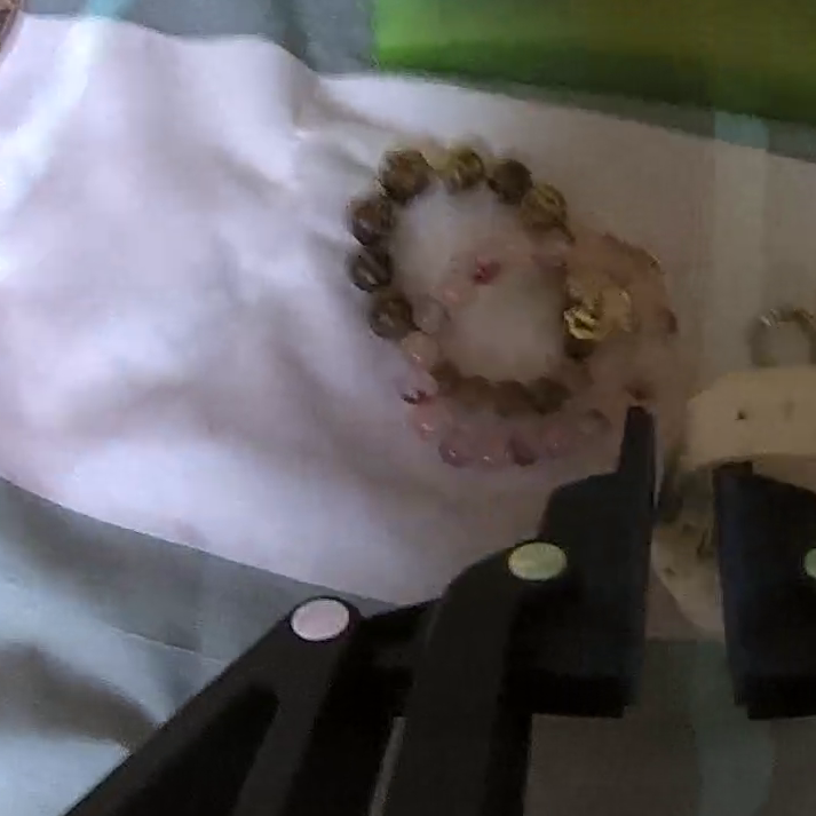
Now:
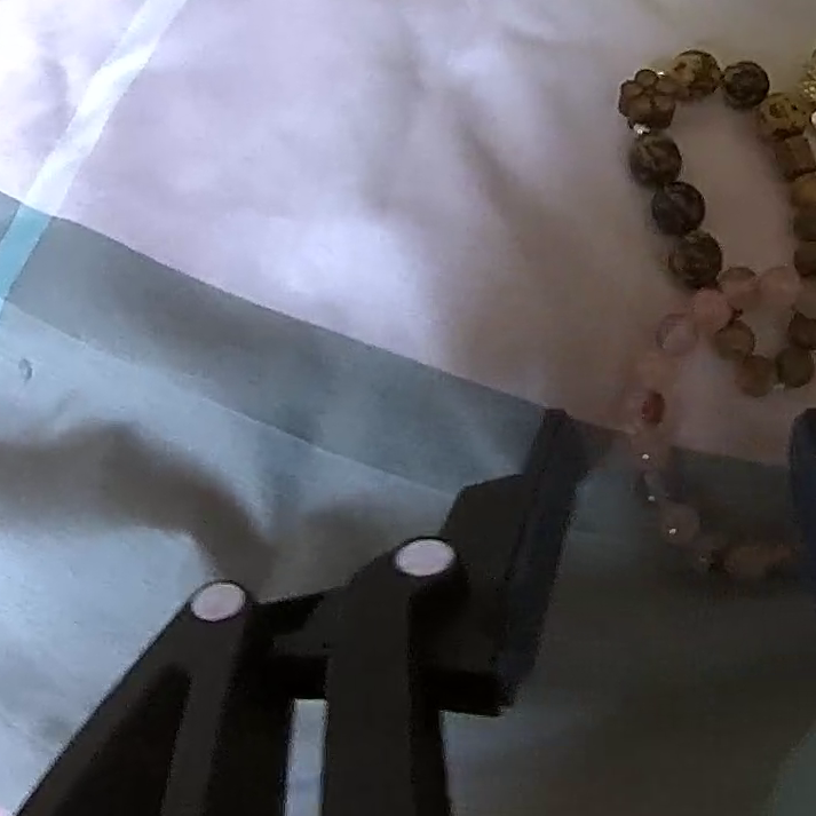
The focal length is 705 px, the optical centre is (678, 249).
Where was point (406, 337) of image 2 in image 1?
[257, 551]
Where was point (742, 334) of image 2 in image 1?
hidden
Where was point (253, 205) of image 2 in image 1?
[102, 433]
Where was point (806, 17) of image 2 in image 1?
[605, 185]
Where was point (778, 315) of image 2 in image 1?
hidden
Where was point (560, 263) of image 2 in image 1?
[383, 476]
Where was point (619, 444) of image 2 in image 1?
hidden
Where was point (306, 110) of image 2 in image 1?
[135, 332]
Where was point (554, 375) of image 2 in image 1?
[393, 583]
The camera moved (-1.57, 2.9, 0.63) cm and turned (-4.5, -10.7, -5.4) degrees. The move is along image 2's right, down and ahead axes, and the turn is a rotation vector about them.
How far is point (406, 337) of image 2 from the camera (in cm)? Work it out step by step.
Match in image 1: (257, 551)
Lens distortion: too large to triangulate
Depth ≈ 12.7 cm
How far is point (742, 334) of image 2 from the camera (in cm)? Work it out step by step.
Match in image 1: hidden, so can't triangulate
Depth ≈ 14.0 cm
